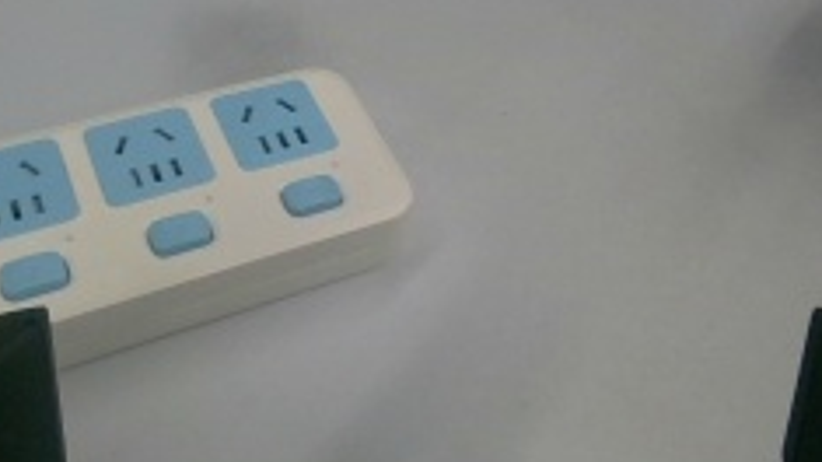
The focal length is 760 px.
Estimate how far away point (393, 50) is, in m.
0.320
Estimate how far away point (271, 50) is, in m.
0.312
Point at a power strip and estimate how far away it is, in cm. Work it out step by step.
Location: (159, 215)
Edges: (88, 123), (139, 341)
Span in pixels = √((139 - 88)² + (341 - 123)²) = 224 px
Physical span ≈ 7.2 cm
Depth = focal length · physical span / span in pixels = 760 · 7.2 / 224 = 24.4 cm
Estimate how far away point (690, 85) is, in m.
0.329
